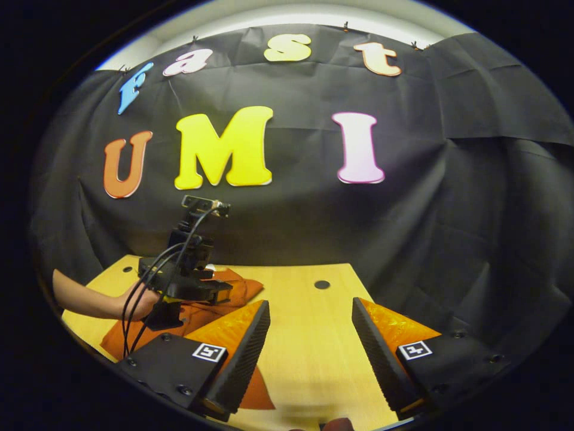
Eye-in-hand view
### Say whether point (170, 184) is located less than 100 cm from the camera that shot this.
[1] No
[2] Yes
2

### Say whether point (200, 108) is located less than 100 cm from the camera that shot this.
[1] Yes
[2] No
1

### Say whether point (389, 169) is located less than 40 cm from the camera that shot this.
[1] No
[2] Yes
1

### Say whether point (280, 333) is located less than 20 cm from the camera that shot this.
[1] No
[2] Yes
1

